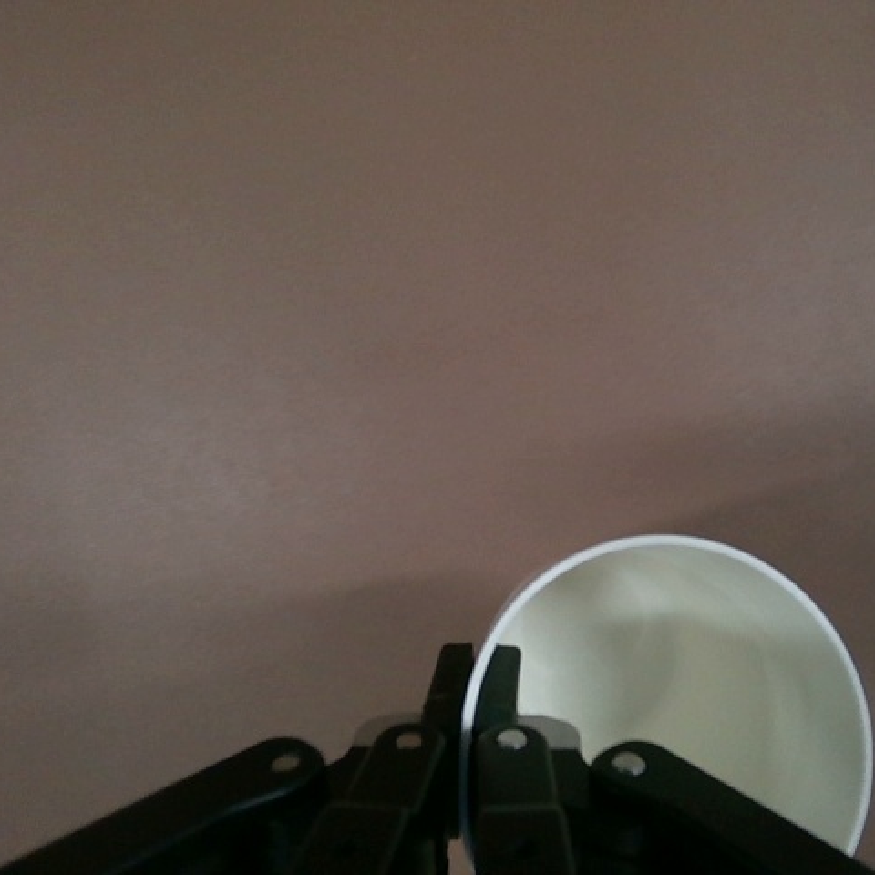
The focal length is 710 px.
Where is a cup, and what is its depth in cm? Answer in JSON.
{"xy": [675, 642], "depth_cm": 19.8}
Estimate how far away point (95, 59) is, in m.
0.293
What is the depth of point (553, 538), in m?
0.295
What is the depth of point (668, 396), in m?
0.297
